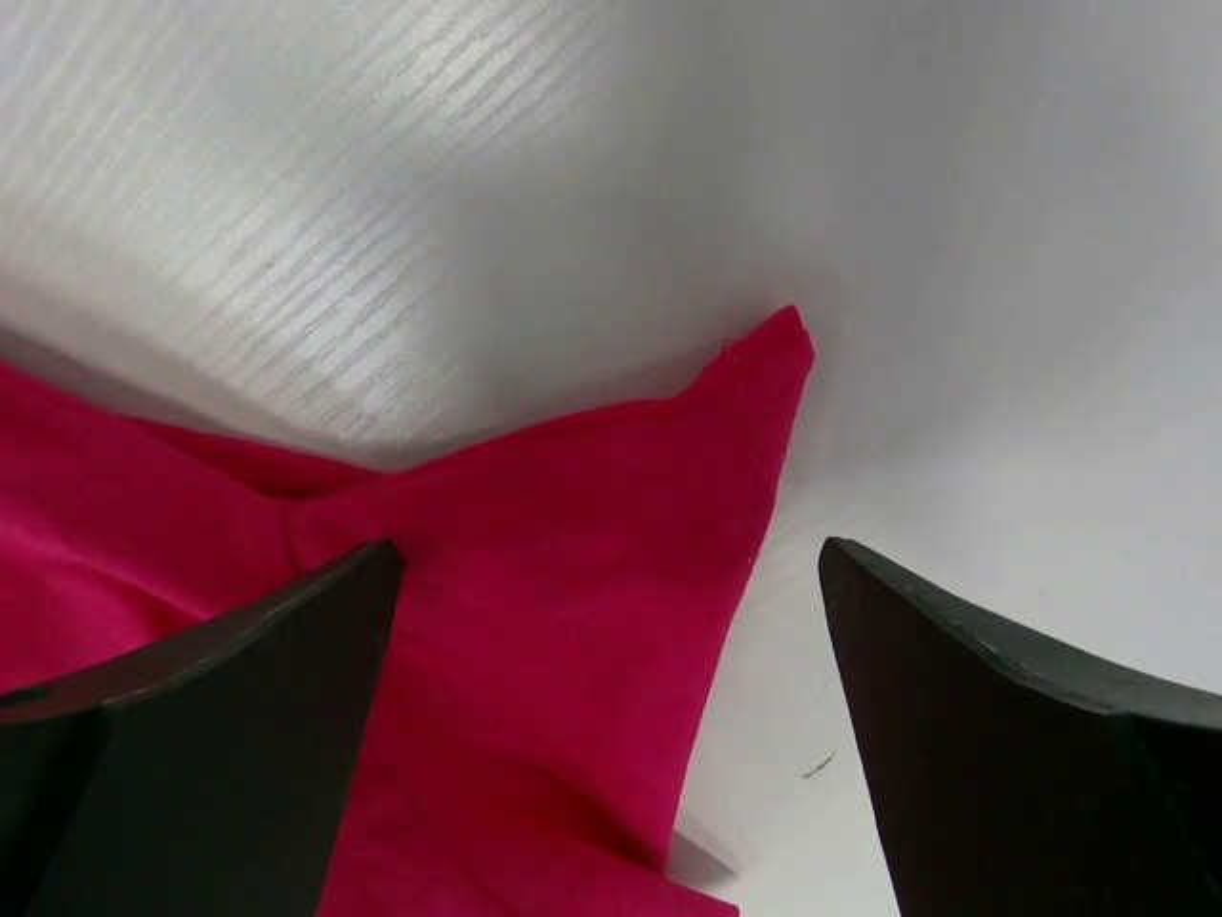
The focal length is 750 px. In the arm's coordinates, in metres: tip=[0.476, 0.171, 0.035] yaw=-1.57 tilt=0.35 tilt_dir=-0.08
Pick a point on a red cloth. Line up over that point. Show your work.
Red cloth: pixel (579, 549)
Going straight down, the gripper lands at: (605, 533)
Error right in the image ~ -0.006 m
Error up in the image ~ -0.003 m
Image right, in the arm's axes = (cos(yaw), sin(yaw)) = (cos(-1.57), sin(-1.57)) = (0.001, -1.000)
Image up, in the arm's axes = (-sin(yaw), cos(yaw)) = (1.000, 0.001)
Move = error right * image right + error up * image up = -0.006 * (0.001, -1.000) + (-0.003) * (1.000, 0.001) = (-0.003, 0.006) m
Goal = tip + move = (0.476, 0.171) + (-0.003, 0.006) = (0.473, 0.177) m
Distance to move = sqrt((-0.003)**2 + 0.006**2) = 0.007 m
Already lined up (within 0.02 m)? 0.007 < 0.02, so yes
